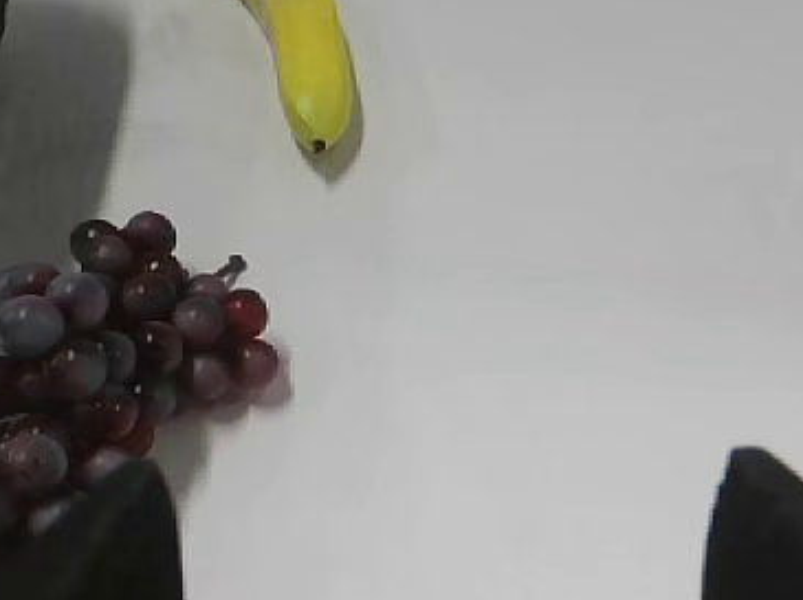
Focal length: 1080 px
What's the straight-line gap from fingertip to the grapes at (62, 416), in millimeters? 233
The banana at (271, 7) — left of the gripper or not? yes
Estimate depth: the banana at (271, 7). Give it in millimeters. 481
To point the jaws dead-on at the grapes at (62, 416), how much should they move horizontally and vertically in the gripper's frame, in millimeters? left by 113 and down by 86
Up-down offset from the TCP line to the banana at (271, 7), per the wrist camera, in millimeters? up by 1
